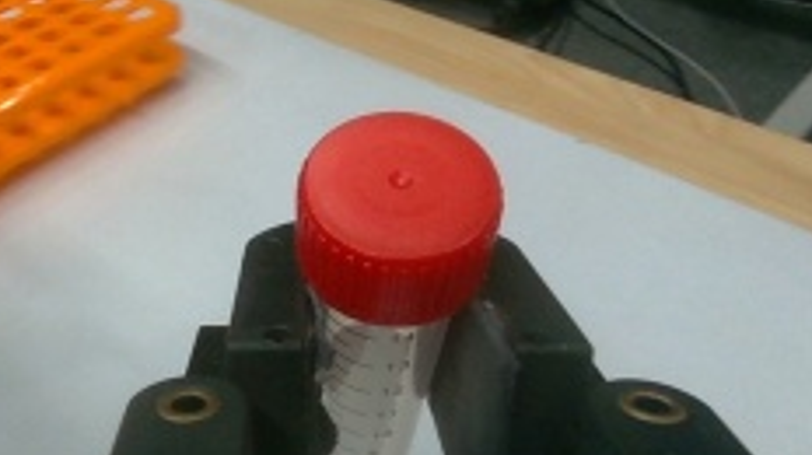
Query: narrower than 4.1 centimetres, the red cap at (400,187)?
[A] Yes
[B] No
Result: [A] Yes
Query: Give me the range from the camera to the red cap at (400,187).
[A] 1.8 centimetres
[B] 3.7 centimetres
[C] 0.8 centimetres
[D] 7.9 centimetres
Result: [D] 7.9 centimetres
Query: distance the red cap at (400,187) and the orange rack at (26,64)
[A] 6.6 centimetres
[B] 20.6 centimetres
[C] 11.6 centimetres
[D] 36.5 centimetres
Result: [D] 36.5 centimetres
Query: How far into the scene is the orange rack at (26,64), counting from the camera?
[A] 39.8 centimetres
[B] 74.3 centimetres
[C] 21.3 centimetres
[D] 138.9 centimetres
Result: [A] 39.8 centimetres
